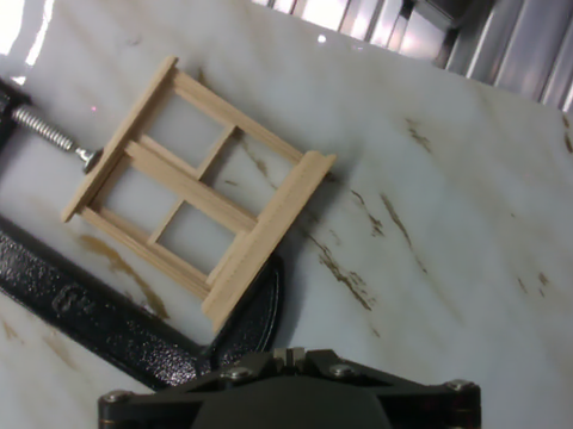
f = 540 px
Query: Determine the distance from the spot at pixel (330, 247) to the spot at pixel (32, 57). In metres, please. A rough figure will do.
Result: 0.27 metres
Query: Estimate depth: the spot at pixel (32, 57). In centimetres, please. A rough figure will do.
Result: 42 centimetres
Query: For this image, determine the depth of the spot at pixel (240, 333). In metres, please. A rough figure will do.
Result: 0.41 metres
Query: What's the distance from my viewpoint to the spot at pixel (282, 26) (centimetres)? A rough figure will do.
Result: 42 centimetres
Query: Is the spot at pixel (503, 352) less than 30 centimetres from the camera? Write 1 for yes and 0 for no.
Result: 0
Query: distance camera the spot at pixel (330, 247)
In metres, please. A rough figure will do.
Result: 0.42 metres
